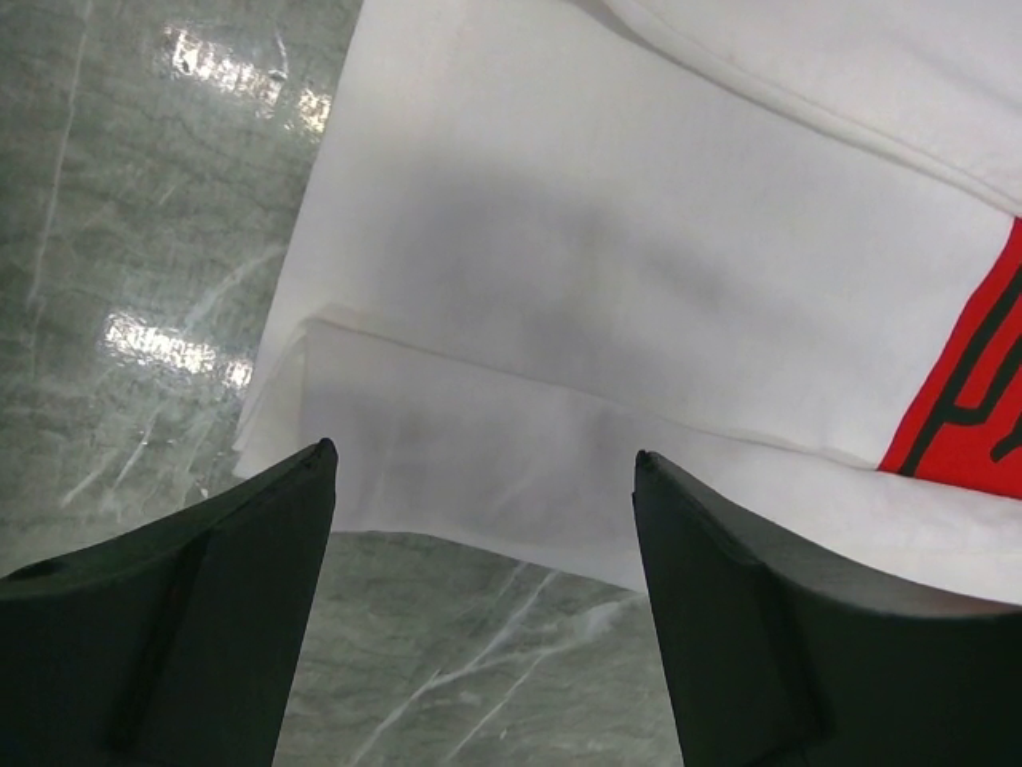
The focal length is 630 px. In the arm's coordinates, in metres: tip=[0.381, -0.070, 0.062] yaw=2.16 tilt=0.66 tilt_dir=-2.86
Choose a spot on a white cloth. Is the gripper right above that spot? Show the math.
White cloth: at (569, 259)
Going straight down, the gripper lands at: (455, 405)
Offset right in the image: about 0.034 m
Offset up in the image: about 0.044 m
Image right, in the arm's axes = (cos(yaw), sin(yaw)) = (cos(2.16), sin(2.16)) = (-0.556, 0.831)
Image up, in the arm's axes = (-sin(yaw), cos(yaw)) = (-0.831, -0.556)
Move = offset right * image right + offset up * image up = 0.034 * (-0.556, 0.831) + 0.044 * (-0.831, -0.556) = (-0.055, 0.004) m
Goal = tip + move = (0.381, -0.070) + (-0.055, 0.004) = (0.326, -0.066) m
Distance to move = sqrt((-0.055)^2 + 0.004^2) = 0.055 m
Lined up (within 0.02 m)? 0.055 >= 0.02, so no
